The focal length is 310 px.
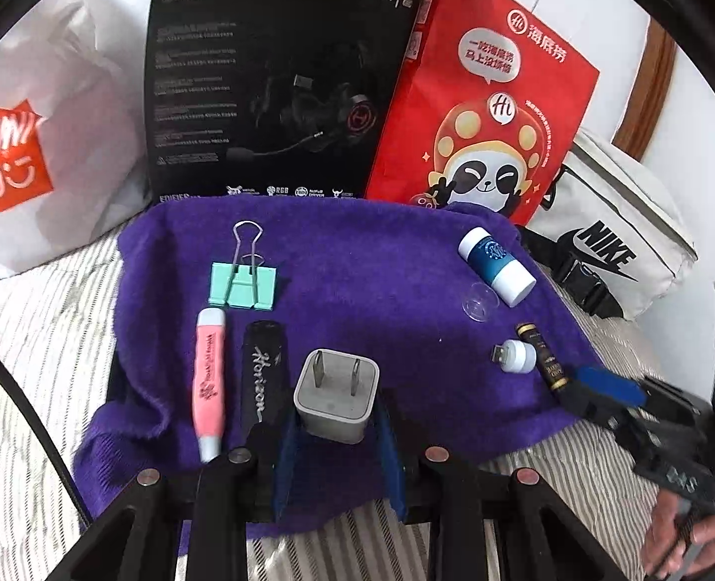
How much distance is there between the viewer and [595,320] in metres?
0.311

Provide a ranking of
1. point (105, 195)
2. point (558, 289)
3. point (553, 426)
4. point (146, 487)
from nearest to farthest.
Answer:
point (146, 487) → point (553, 426) → point (105, 195) → point (558, 289)

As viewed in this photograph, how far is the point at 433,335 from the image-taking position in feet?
0.688

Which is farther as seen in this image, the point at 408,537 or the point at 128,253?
the point at 128,253

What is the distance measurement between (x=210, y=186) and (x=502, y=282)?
0.271 m

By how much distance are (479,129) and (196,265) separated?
0.275 meters

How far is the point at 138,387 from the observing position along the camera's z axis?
0.107m

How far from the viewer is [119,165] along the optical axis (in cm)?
18.6

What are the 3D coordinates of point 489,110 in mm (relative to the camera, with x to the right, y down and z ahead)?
(128, -174, 238)

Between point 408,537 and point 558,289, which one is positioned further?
point 558,289

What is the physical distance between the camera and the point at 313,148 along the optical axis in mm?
249

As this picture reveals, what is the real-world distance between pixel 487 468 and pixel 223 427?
0.152 m

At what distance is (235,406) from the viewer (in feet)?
0.455

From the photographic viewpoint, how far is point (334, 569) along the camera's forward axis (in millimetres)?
98

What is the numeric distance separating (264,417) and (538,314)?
249 mm

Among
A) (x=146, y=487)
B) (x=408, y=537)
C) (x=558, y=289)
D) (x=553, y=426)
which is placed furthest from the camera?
(x=558, y=289)

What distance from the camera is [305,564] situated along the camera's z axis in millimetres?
96

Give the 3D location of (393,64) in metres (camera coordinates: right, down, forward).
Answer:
(0.034, -0.192, 0.206)

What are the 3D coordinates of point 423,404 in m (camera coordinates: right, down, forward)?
(0.040, 0.066, 0.169)

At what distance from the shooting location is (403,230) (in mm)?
268

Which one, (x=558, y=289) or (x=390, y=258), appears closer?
(x=390, y=258)

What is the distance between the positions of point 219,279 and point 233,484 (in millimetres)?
142

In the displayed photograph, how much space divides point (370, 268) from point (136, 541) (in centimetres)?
22.6
